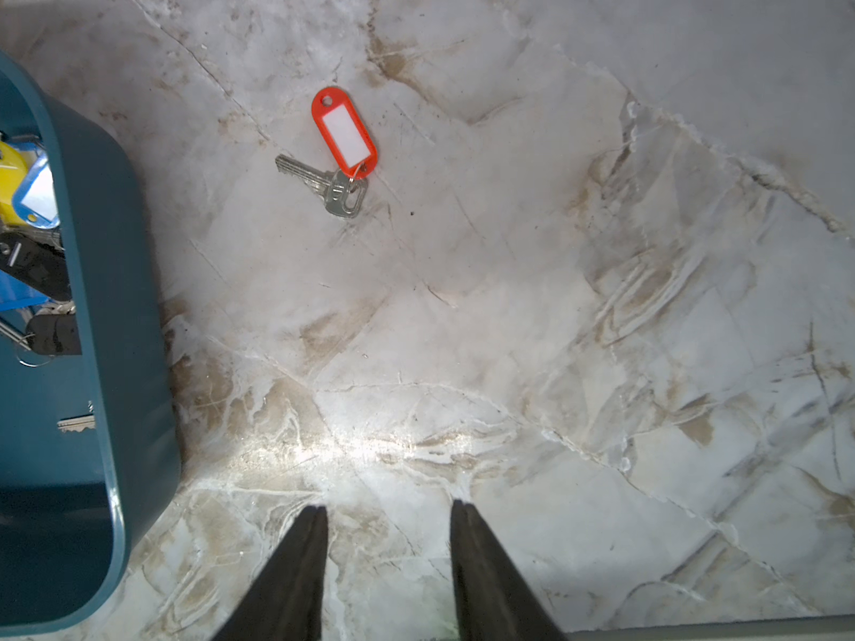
Would you say the yellow tag at pixel (0, 161) is left or right of the gripper? Tell me briefly.
Left, that's it.
What lateral offset separates the red-tagged key at pixel (335, 114) from the gripper's fingertips? Tell me briefly.
32mm to the left, approximately.
remaining end effector advance to the red-tagged key at pixel (335, 114)? Tell me briefly.
It's 160mm.
Give the along-axis distance from the fingertip plane to the yellow tag at pixel (0, 161). Tell me briefly.
136mm from the fingertips.
